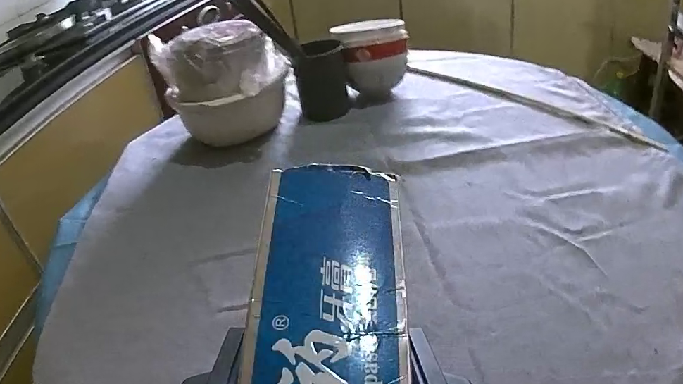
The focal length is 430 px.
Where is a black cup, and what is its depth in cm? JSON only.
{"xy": [322, 79], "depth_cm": 57.8}
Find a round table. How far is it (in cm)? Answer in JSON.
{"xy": [533, 238], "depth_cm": 38.2}
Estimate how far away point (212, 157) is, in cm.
57.5
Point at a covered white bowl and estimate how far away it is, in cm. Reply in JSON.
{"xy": [226, 83], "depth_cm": 52.3}
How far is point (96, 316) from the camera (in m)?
0.378
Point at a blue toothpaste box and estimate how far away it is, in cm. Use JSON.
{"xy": [331, 316], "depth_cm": 10.2}
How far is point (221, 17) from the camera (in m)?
1.038
